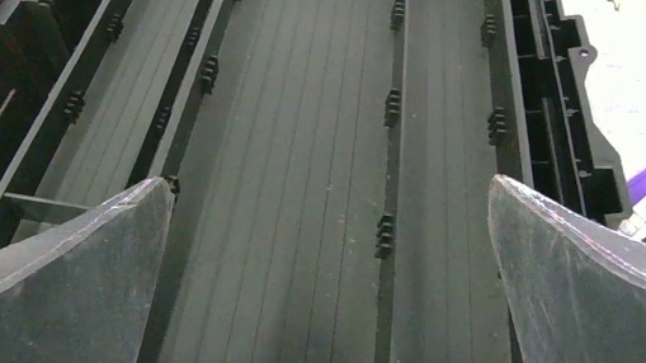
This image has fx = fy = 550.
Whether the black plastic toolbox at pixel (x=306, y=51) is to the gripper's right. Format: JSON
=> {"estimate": false}
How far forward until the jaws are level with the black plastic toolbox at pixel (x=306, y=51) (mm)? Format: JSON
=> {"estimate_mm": 131}
